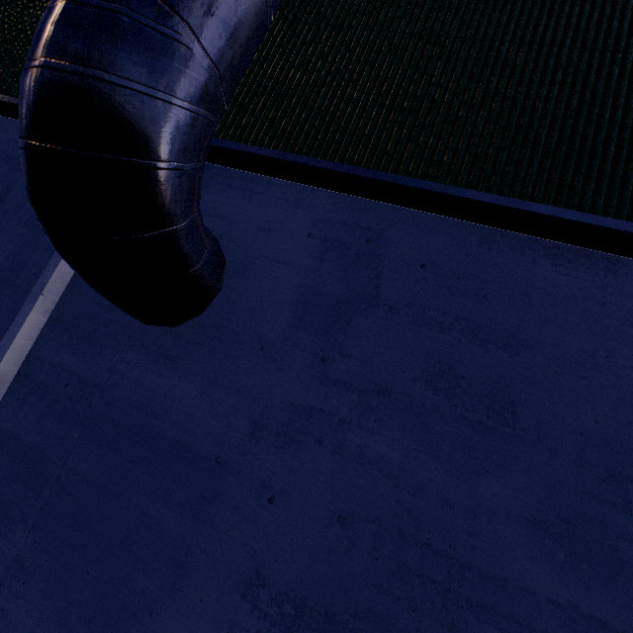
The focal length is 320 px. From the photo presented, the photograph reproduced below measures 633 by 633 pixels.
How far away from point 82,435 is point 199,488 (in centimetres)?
110

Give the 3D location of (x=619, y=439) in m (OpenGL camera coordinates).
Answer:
(1.90, -0.77, -1.98)

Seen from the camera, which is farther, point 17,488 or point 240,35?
point 17,488

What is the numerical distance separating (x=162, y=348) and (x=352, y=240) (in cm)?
183

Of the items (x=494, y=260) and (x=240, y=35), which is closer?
(x=240, y=35)

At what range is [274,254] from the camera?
8.95 feet

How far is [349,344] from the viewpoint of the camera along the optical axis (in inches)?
95.0

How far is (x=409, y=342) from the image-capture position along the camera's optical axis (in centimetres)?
235

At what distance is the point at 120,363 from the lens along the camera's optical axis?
268 centimetres

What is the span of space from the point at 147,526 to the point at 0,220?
316 centimetres

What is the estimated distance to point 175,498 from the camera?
2305 millimetres

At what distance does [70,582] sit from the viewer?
7.43 ft

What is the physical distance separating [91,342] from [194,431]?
1.28 metres

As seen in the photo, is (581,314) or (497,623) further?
(581,314)

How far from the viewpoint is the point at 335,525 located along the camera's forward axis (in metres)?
2.10

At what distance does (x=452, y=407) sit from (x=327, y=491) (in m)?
1.03

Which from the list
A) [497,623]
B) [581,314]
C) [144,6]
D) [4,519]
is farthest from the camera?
[4,519]

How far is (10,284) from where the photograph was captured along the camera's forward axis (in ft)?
9.27

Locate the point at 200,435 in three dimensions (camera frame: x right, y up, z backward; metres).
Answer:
(-0.88, -0.90, -2.40)

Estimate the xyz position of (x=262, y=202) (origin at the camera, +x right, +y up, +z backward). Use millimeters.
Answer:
(-493, 1045, -2895)

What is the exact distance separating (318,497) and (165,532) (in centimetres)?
114

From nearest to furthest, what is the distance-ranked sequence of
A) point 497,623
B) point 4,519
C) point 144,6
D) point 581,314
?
1. point 144,6
2. point 497,623
3. point 581,314
4. point 4,519

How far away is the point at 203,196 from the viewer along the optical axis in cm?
302
